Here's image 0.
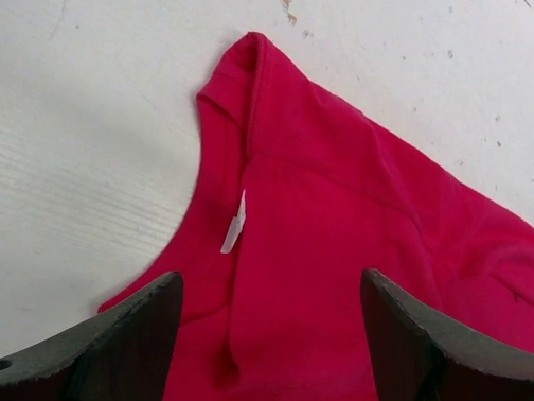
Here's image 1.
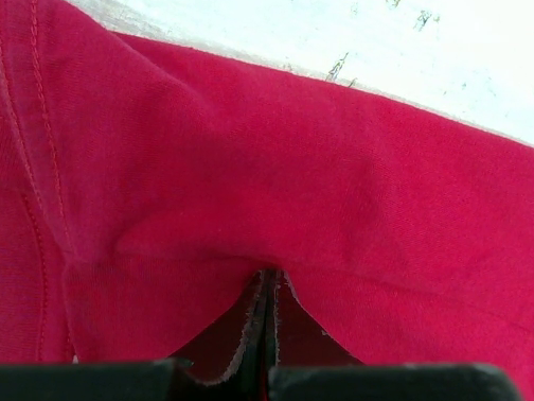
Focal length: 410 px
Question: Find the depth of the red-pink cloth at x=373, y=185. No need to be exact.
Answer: 142 millimeters.

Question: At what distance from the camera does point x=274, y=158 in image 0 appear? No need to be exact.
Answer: 273 millimeters.

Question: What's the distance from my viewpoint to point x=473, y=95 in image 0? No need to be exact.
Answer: 401 millimeters.

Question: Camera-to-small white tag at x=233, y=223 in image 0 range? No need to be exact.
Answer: 257 millimeters.

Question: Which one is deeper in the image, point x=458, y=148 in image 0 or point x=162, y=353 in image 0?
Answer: Point x=458, y=148 in image 0.

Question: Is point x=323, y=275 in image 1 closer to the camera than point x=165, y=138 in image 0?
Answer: Yes.

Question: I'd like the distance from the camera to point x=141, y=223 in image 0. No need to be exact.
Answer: 236 millimeters.

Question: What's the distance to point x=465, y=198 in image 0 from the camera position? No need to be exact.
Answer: 365 millimeters.

